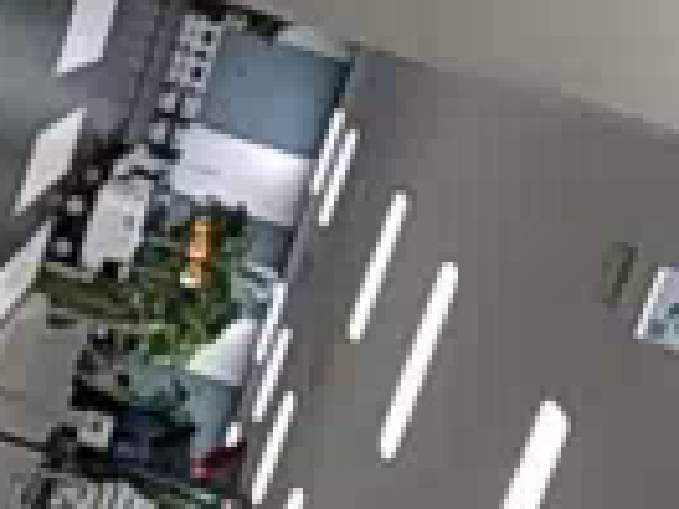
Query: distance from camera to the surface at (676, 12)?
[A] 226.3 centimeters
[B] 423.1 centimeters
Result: [A] 226.3 centimeters
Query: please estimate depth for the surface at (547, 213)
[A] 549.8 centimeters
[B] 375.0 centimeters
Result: [A] 549.8 centimeters
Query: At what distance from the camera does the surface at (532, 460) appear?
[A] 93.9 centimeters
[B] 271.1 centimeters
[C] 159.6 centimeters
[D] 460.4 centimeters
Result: [D] 460.4 centimeters
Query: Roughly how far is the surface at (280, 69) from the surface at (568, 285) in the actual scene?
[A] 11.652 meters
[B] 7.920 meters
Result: [B] 7.920 meters
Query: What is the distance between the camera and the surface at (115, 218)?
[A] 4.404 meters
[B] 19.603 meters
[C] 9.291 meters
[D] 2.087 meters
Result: [C] 9.291 meters
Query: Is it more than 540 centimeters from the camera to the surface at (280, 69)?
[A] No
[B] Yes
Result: [B] Yes
